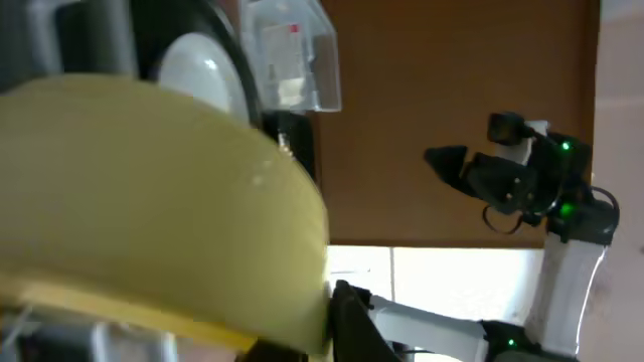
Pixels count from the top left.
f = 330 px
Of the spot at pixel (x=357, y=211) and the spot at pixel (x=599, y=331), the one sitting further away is the spot at pixel (x=599, y=331).
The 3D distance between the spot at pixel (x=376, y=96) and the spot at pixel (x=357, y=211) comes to 382 millimeters.
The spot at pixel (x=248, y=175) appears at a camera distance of 85 millimeters.
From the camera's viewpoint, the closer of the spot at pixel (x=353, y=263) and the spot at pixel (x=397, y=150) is the spot at pixel (x=397, y=150).
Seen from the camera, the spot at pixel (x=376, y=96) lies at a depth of 1032 millimeters.
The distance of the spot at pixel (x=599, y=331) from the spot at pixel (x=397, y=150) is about 2025 millimeters.
